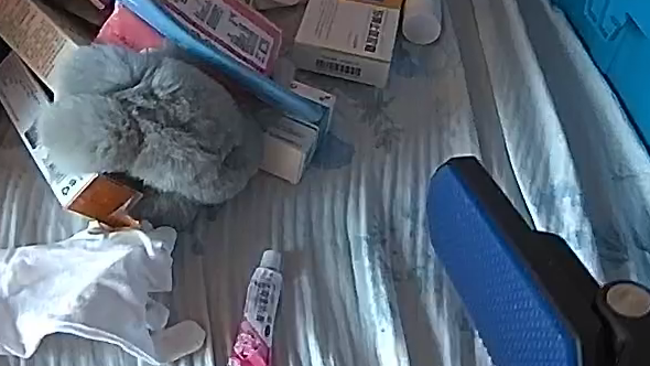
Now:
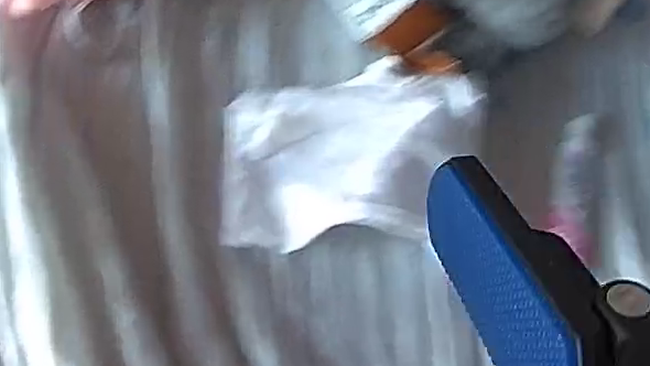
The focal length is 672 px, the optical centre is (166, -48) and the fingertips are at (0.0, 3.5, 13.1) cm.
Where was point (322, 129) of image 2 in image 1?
[49, 273]
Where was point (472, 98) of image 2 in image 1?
[155, 244]
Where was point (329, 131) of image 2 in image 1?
[54, 274]
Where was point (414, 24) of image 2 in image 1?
[102, 196]
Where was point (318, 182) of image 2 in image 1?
[44, 309]
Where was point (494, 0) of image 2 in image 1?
[151, 173]
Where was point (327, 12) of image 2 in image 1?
[51, 190]
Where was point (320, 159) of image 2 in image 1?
[48, 294]
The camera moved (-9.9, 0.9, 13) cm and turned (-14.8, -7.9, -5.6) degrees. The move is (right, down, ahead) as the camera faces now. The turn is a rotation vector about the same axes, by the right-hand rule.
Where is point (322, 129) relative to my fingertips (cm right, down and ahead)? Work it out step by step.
In image 1: (49, 273)
Lens distortion: too large to triangulate
Depth ≈ 27.9 cm
Right of the camera ≈ 6.8 cm
Down from the camera ≈ 7.7 cm
Offset = (right, down, depth) - fingertips = (6.8, 7.7, 27.9) - (0.0, 3.5, 13.1) = (6.8, 4.2, 14.8) cm
Between the fingers? no
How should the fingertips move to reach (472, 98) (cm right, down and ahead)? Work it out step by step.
In image 1: (155, 244)
Lens distortion: too large to triangulate
Depth ≈ 26.8 cm
Right of the camera ≈ 13.4 cm
Down from the camera ≈ 6.4 cm
Offset = (right, down, depth) - fingertips = (13.4, 6.4, 26.8) - (0.0, 3.5, 13.1) = (13.4, 2.9, 13.7) cm
Between the fingers? no
